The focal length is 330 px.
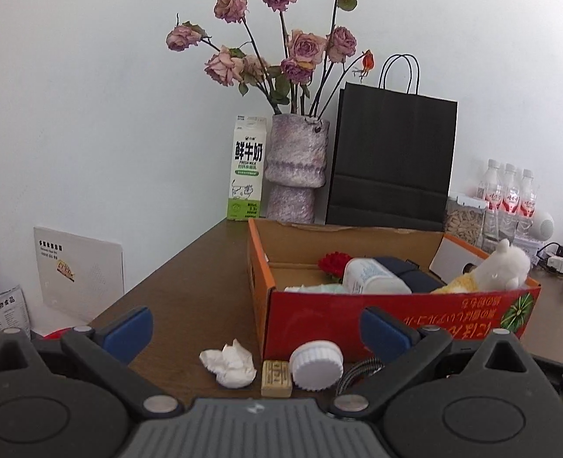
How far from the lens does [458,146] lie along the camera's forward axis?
2.324 feet

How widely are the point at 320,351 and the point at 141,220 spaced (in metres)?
0.783

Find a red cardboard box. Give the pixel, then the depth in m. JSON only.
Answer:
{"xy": [325, 319], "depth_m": 0.244}

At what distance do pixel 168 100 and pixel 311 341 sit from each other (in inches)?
29.71

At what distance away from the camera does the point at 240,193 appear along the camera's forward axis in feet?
2.324

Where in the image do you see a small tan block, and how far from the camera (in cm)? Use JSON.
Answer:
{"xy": [276, 378], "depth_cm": 22.3}

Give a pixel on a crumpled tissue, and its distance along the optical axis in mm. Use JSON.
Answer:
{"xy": [231, 362], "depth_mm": 226}

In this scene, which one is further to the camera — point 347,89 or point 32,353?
point 347,89

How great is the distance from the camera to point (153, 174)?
0.832 meters

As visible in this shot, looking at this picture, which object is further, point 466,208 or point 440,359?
point 466,208

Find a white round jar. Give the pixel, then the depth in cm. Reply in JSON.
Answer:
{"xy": [316, 366], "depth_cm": 21.6}

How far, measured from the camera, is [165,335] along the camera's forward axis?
0.906 ft

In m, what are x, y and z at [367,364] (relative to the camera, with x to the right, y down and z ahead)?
(0.068, 0.104, 0.231)

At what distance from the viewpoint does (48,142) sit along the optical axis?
2.809 ft

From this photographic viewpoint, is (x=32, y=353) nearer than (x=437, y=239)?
Yes

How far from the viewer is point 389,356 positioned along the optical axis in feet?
0.360

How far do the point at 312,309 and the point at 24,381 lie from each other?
20.7 cm

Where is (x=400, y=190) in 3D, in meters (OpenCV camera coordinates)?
(0.251, -0.081, 0.649)

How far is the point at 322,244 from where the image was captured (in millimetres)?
471

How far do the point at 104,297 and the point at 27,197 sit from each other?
1.579 ft

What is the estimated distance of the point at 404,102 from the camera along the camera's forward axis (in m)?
0.619
